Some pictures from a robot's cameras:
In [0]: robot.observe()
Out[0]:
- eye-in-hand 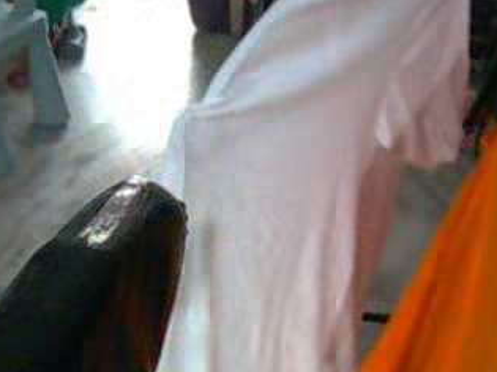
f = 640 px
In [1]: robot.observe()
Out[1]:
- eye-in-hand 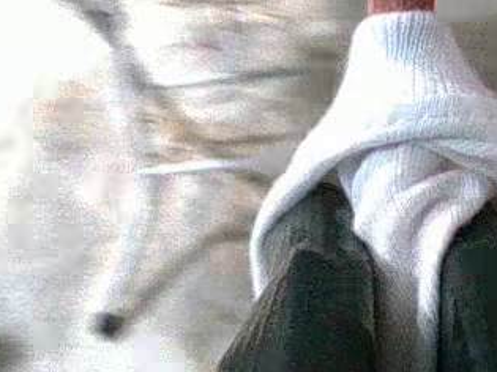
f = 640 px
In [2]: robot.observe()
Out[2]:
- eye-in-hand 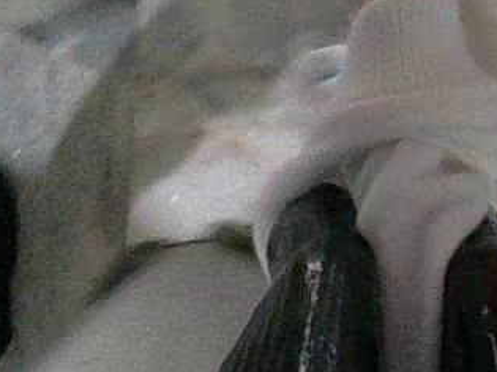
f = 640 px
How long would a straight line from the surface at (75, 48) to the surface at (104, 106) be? About 6.4 cm.
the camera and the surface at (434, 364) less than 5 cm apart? No.
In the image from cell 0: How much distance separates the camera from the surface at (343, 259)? Close to 57.3 cm.
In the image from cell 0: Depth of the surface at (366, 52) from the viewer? It's about 50.4 cm away.
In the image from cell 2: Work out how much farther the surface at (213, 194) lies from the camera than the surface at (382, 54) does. About 56.2 cm.
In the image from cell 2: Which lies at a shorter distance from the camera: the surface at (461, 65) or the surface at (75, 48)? The surface at (461, 65).
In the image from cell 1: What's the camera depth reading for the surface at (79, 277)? About 105.5 cm from the camera.
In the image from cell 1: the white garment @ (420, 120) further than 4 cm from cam Yes.
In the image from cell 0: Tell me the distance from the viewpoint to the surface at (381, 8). 50.2 cm from the camera.
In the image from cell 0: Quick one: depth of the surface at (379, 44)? The surface at (379, 44) sits about 51.4 cm away.
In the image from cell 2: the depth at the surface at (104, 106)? 65.9 cm from the camera.
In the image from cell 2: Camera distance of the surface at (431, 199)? About 7.5 cm from the camera.
